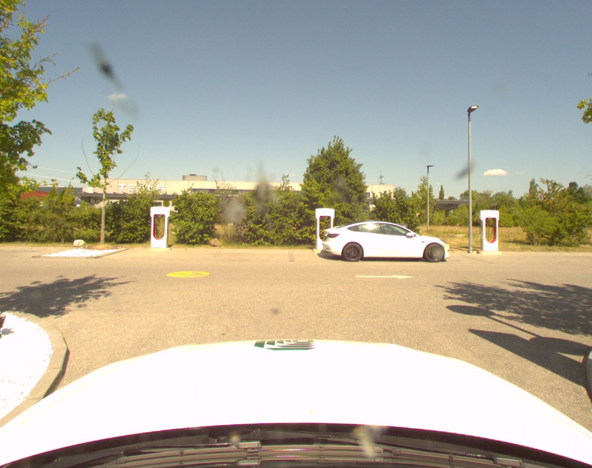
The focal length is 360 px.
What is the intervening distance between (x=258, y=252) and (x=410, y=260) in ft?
19.1

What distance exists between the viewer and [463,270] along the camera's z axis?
10.6 metres

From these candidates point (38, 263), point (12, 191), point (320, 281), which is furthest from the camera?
point (38, 263)

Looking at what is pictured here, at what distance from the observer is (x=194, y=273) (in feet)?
29.7

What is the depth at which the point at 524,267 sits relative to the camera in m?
11.7

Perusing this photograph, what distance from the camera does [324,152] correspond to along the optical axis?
2117 centimetres

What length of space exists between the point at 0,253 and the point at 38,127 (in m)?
12.4

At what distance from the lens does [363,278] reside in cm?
874

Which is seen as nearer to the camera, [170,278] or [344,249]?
[170,278]

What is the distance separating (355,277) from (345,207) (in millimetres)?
11068

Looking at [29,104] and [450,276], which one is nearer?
[29,104]

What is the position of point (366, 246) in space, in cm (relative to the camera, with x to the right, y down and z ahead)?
(247, 39, 1304)

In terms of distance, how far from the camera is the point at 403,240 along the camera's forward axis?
13.1 m

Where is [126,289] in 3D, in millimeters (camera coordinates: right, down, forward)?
(-3244, 1033, 6894)

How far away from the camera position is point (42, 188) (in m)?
4.17

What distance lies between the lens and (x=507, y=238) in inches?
784

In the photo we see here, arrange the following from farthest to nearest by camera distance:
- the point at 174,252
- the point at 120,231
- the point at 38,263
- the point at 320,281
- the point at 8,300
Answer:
1. the point at 120,231
2. the point at 174,252
3. the point at 38,263
4. the point at 320,281
5. the point at 8,300

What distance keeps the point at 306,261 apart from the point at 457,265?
4770 millimetres

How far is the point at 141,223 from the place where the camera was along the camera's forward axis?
17.2m

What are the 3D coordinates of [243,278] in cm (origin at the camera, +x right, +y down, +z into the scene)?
(-124, 100, 846)

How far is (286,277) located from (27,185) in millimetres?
5507

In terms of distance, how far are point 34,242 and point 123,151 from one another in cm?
747

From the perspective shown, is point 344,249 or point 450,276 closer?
point 450,276
